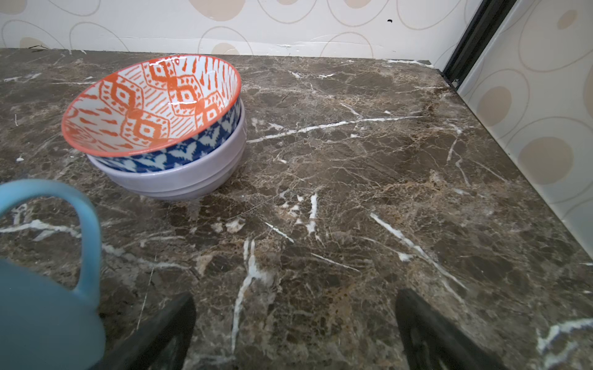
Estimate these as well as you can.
Between pixel (168, 322) and pixel (162, 86), what's the distance? (Unit: meters) Digits only.
0.188
Is it more than 0.79 meters from the camera to pixel (183, 15)?
nope
Now determine: pixel (184, 147) or pixel (168, 322), which is farther from the camera?
pixel (184, 147)
How far does pixel (162, 86) lie from the point of view of this shot? (Unit: meters) Digits only.
0.189
